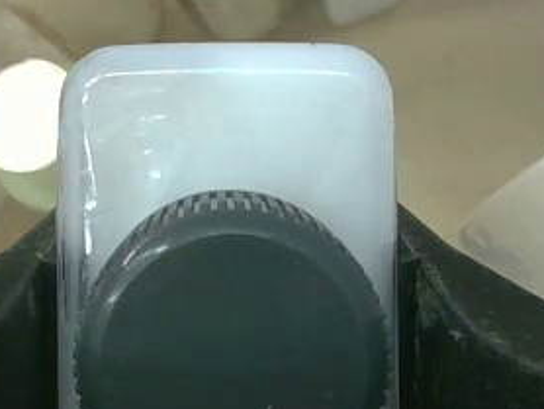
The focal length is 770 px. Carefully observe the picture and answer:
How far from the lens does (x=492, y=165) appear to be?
0.43 metres

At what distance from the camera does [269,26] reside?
442 mm

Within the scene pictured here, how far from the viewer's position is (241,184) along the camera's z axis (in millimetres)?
106

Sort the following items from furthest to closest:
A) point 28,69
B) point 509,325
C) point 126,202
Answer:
point 28,69 > point 126,202 > point 509,325

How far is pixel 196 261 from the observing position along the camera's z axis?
0.09 meters

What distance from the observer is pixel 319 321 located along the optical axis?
0.293 feet

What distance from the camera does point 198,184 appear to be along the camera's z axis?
10.6 centimetres

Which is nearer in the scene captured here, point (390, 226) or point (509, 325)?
point (509, 325)

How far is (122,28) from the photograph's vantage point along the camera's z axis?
41.6 centimetres

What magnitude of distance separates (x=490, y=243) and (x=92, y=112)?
7.19 inches

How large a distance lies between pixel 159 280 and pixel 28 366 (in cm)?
1.7

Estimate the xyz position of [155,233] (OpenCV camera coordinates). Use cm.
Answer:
(-1.4, 0.3, 9.0)

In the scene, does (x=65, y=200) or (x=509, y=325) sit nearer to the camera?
(x=509, y=325)

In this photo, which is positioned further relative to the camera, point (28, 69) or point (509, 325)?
point (28, 69)

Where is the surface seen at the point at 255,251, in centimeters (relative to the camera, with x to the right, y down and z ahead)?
(-0.2, 0.5, 8.8)

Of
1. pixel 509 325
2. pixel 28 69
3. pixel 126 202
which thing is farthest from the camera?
pixel 28 69

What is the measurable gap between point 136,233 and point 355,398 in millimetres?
32

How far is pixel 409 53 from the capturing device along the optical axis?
0.44 meters

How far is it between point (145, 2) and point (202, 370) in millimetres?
374

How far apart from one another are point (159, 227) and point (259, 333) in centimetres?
1.7

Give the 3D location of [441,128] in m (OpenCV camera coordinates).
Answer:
(0.095, -0.043, 0.435)

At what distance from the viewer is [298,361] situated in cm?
8.8
